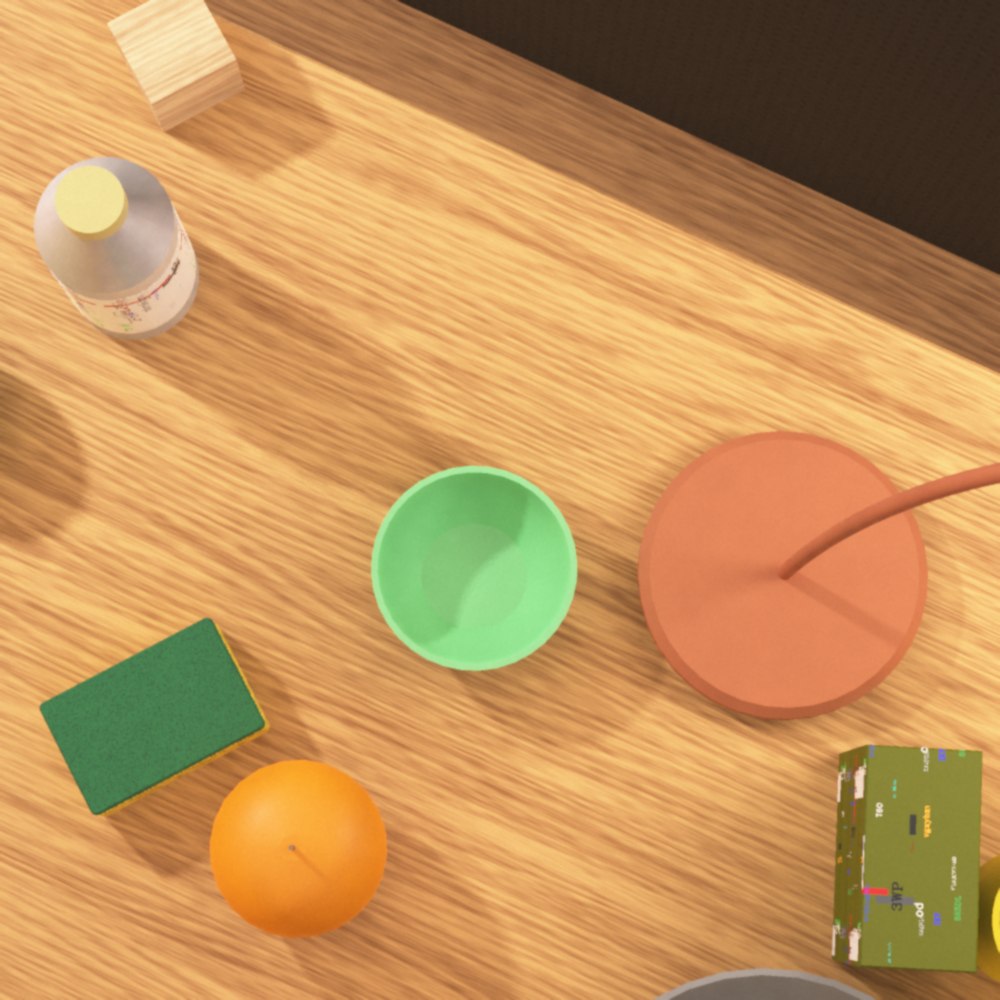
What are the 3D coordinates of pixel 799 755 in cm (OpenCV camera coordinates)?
(14.2, 12.2, 117.5)

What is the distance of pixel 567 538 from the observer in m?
1.15

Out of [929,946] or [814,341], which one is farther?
[814,341]

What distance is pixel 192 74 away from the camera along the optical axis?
1175 millimetres

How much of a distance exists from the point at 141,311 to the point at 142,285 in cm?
4.0

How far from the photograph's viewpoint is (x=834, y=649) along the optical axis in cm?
116.4

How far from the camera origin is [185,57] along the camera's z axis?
3.858ft

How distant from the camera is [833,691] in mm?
1161

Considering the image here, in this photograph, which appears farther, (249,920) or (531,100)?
(531,100)

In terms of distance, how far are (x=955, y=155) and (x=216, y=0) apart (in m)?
0.67

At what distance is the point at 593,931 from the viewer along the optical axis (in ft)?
3.81

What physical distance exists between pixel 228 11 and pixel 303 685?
109.3 cm

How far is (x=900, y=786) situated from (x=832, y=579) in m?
0.12

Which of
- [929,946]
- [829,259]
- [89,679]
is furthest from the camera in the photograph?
[829,259]

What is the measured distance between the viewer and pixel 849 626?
1.17 meters

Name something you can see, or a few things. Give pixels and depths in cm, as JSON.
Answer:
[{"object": "block", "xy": [177, 58], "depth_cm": 117.6}, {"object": "box", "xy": [908, 858], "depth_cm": 108.2}]

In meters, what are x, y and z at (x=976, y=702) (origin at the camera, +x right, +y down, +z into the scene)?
(0.227, 0.097, 1.179)

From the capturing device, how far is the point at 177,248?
112.6cm
